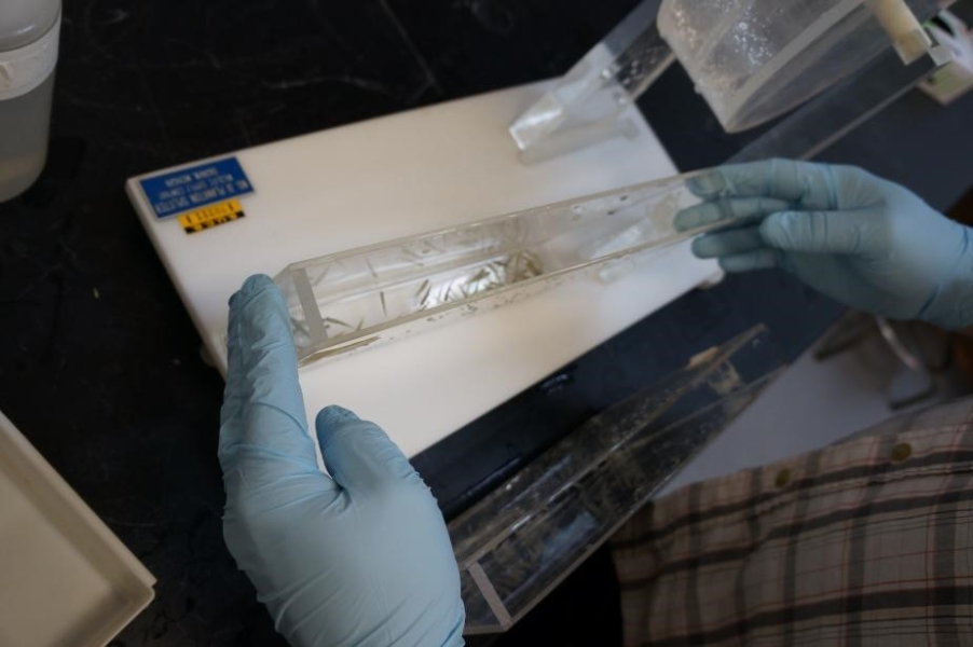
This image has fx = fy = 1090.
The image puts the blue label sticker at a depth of 56 cm.
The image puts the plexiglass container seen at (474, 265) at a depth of 58 cm.
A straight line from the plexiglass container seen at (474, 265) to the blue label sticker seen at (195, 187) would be 15 cm long.
